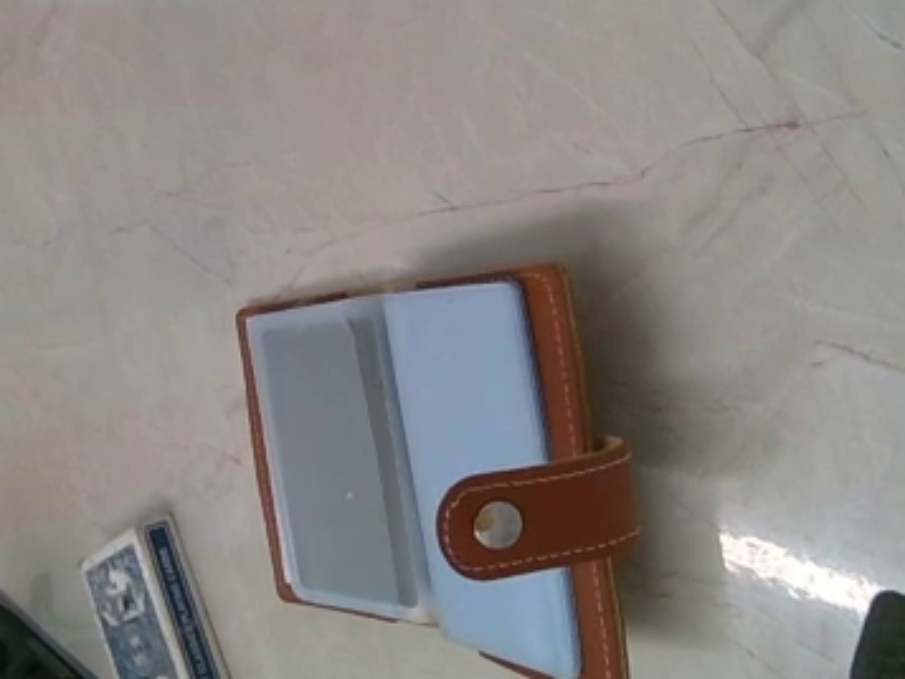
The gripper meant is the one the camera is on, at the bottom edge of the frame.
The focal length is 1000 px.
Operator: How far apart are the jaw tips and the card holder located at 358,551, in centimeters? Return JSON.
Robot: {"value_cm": 21.5}
